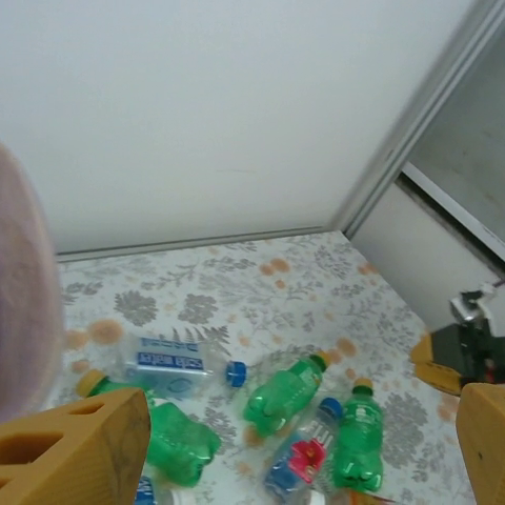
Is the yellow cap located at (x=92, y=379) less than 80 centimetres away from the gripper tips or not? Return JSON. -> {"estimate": true}
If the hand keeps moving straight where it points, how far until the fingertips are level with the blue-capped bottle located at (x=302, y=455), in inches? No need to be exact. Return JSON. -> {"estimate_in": 10}
